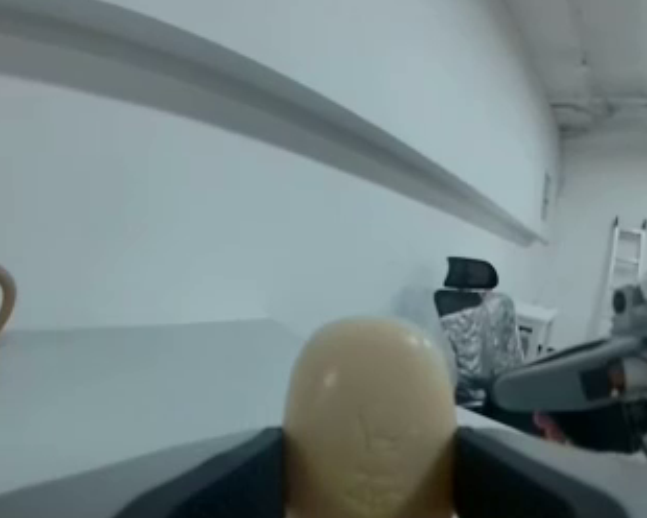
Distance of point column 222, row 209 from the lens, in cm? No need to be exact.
88 cm
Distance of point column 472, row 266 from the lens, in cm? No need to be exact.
146 cm
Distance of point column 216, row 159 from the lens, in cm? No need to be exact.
85 cm
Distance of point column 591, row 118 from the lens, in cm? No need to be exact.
279 cm
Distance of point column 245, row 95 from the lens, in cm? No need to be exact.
87 cm
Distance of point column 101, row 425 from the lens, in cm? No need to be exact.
35 cm
